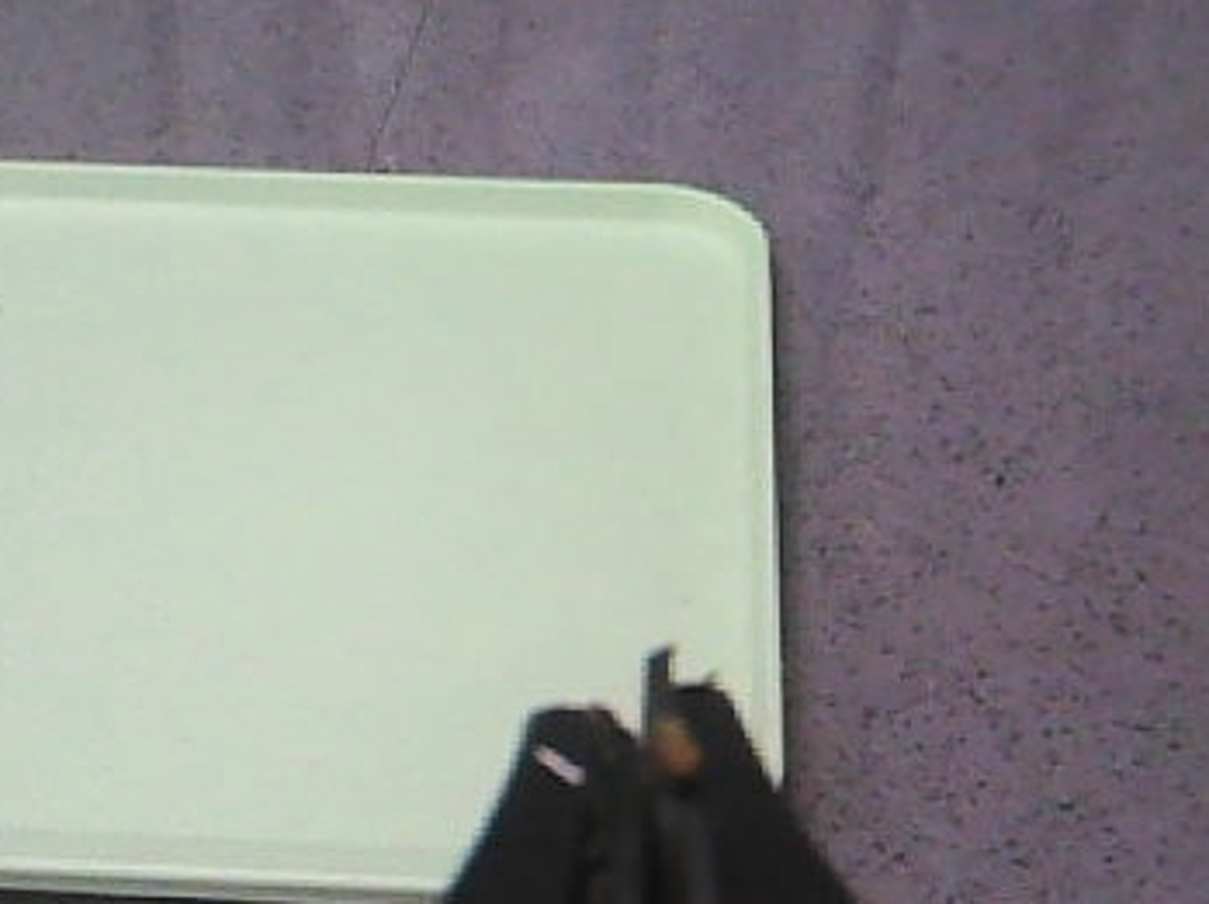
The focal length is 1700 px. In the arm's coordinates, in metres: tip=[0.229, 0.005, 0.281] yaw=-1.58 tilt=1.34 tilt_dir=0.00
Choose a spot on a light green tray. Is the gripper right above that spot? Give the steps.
Light green tray: at (25, 476)
Where the gripper would land: below the picture
Gap right in the picture ≈ -0.152 m
Gap up in the picture ≈ 0.254 m
Picture right, in the arm's axes = (cos(yaw), sin(yaw)) = (cos(-1.58), sin(-1.58)) = (-0.009, -1.000)
Picture up, in the arm's axes = (-sin(yaw), cos(yaw)) = (1.000, -0.009)
Move = gap right × picture right + gap up × picture up = -0.152 × (-0.009, -1.000) + 0.254 × (1.000, -0.009) = (0.255, 0.150) m
Goal = tip + move = (0.229, 0.005) + (0.255, 0.150) = (0.484, 0.155) m
Length of the move = √(0.255² + 0.150²) = 0.296 m
Lined up (within 0.02 m)? 0.296 ≥ 0.02, so no
